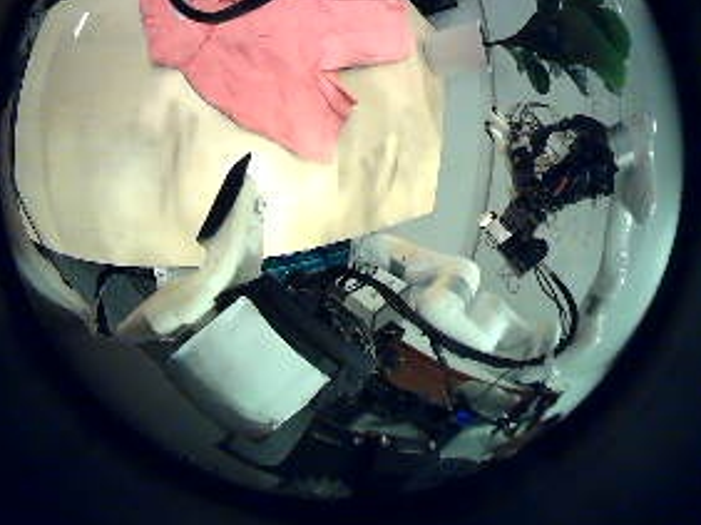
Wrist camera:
How far does the camera sit from the shirt at (277, 41) in inches? No need to be exact. Leave out the unit.
5
From where this photo was taken, how far away is the spot at (456, 225) in inches? No need to be exact. Leave out the unit.
44
Next, the distance between the shirt at (277, 41) and the spot at (329, 215). Give it in inches. No need to be exact. Leave out the unit.
13
Is the spot at (329, 215) nearer than 7 in to the camera or not? (yes/no)
no
farther from camera: the spot at (309, 175) or the spot at (294, 257)?
spot at (294, 257)
What's the camera's distance to the spot at (361, 294) in inches? No need to be exact. Leave out the unit.
53
How far does the spot at (217, 93) lie from the point of view of this shot in inches? No need to be exact. Leave out the unit.
5
For this image, determine the depth of the spot at (359, 172). Give it in inches. No need to be exact. Leave out the unit.
15
